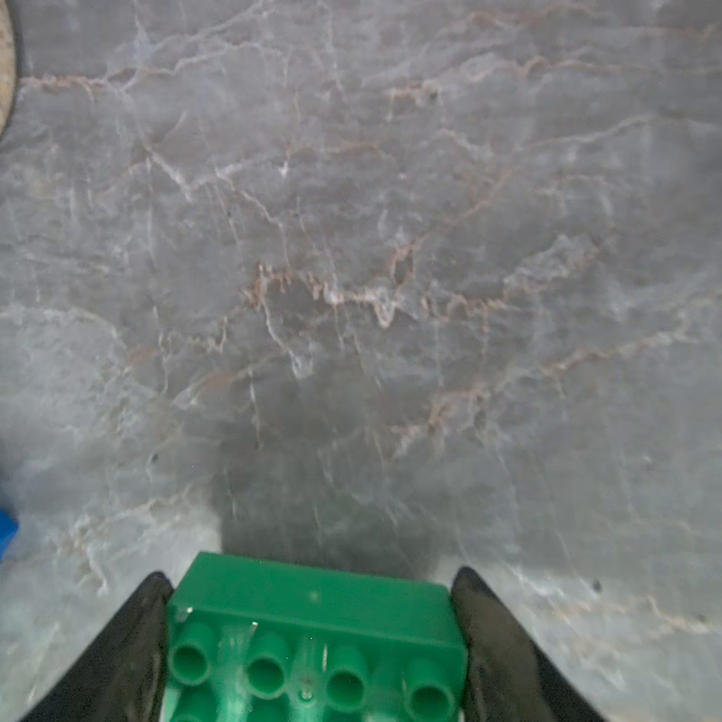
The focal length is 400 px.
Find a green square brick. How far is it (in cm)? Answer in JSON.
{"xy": [292, 642], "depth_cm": 8.3}
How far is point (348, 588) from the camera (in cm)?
9.1
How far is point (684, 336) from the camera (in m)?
0.094
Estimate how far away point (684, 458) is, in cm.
9.7
